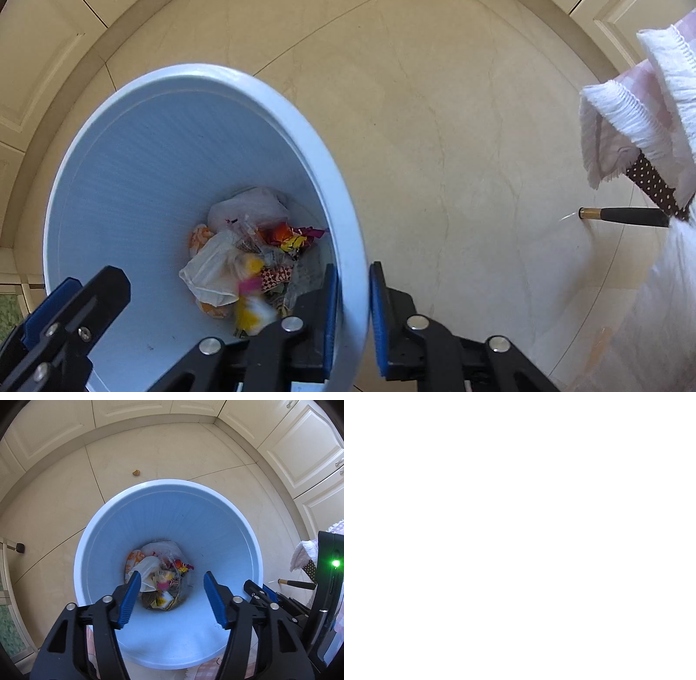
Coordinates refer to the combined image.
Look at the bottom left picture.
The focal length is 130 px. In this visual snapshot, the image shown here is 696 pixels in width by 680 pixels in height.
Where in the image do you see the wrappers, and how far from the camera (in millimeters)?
(163,583), 316 millimeters

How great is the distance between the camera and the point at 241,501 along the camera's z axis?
533 mm

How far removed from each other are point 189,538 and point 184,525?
4.5 centimetres

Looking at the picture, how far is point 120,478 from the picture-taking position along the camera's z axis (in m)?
0.44

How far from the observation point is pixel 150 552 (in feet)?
1.11

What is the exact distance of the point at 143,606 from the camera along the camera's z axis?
0.30 m

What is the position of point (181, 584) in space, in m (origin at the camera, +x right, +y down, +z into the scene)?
(0.024, 0.118, 0.340)

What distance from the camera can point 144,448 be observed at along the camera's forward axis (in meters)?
0.50

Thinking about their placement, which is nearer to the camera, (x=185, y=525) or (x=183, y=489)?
(x=183, y=489)

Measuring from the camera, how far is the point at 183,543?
1.077 feet

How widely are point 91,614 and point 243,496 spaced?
2.190ft

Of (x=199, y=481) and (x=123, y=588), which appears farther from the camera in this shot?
(x=199, y=481)

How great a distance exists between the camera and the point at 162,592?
312mm

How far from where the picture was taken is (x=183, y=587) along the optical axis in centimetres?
34.0

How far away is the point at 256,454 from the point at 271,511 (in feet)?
1.40

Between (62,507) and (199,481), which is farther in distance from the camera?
(199,481)

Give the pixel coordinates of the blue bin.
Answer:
(102, 533)

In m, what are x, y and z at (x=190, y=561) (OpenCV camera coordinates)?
(0.050, 0.056, 0.344)

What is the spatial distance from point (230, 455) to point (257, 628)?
847 mm
